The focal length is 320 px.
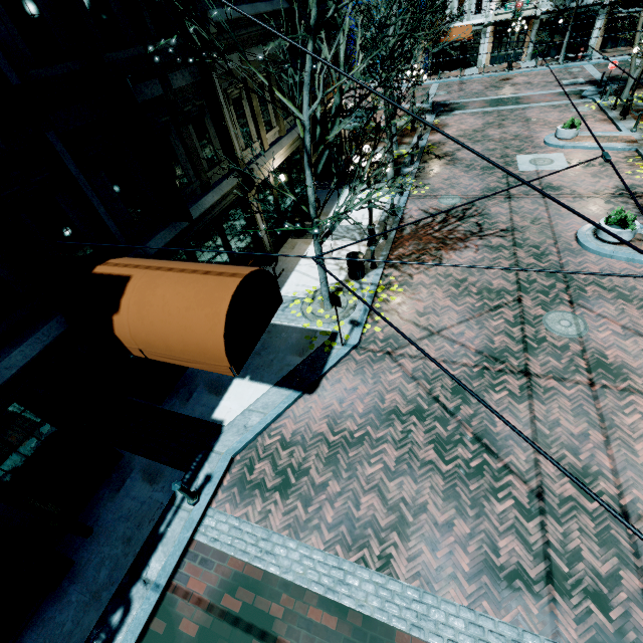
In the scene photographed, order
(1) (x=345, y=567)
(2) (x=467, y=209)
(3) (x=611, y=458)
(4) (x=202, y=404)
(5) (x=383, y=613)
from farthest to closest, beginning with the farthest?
(2) (x=467, y=209)
(4) (x=202, y=404)
(3) (x=611, y=458)
(1) (x=345, y=567)
(5) (x=383, y=613)

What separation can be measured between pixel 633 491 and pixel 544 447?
4.76ft

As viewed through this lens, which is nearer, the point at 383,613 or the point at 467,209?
the point at 383,613

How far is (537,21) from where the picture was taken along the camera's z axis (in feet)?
98.3

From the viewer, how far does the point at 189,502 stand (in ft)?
22.5

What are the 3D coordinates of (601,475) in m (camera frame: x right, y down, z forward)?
(5.39, 2.97, 6.20)

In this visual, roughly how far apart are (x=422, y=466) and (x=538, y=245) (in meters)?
9.26

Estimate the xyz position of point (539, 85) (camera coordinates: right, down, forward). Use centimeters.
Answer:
(1731, -1874, 2558)

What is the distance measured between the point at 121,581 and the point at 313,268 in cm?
1003

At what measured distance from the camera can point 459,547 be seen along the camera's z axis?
5.77m

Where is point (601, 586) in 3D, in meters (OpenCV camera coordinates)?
(4.46, 4.22, 5.13)

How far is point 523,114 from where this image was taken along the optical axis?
845 inches

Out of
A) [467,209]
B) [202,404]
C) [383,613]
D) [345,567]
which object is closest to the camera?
[383,613]

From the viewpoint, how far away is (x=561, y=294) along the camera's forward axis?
962 centimetres

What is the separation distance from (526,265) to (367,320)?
5.79m

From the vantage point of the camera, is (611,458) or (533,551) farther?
(611,458)

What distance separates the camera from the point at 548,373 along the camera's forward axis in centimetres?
789

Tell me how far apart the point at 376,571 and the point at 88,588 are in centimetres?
545

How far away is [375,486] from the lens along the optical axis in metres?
6.70

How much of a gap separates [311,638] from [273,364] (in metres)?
5.80

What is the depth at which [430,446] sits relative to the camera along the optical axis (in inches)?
279

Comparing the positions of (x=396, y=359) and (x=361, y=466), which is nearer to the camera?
(x=361, y=466)

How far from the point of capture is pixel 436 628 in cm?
509
